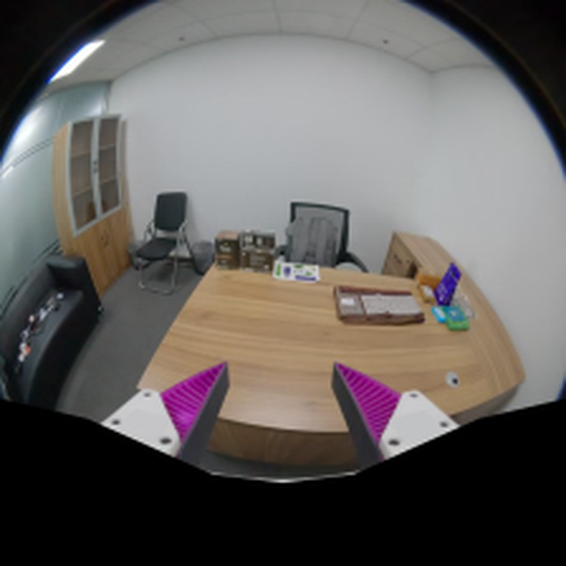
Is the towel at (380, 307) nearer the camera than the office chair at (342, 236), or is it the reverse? the towel
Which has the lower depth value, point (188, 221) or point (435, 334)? point (435, 334)
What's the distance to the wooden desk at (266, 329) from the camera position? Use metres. approximately 0.67 m
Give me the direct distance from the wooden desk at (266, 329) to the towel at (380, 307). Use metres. approximately 0.43 m
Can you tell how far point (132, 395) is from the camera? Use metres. approximately 0.99 m
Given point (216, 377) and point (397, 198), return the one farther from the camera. point (397, 198)
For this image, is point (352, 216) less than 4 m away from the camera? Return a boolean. true
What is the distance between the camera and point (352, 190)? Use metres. approximately 1.79 m
